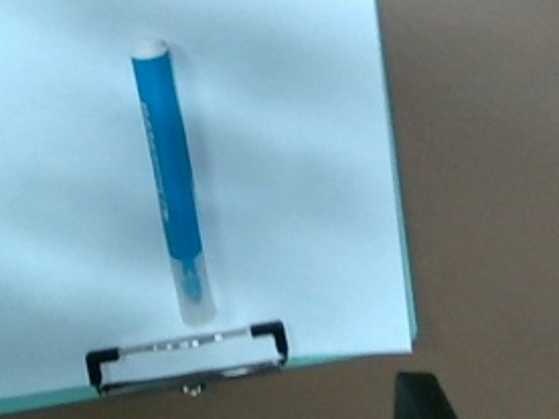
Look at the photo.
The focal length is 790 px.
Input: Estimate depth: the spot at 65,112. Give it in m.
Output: 0.336 meters
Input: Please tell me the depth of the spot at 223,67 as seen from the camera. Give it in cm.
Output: 33.4 centimeters
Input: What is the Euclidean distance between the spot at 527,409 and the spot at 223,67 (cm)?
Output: 23.3 centimeters
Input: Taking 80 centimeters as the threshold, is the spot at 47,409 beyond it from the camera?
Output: No
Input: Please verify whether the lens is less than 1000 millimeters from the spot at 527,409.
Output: Yes
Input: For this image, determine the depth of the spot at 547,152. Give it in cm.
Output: 36.3 centimeters
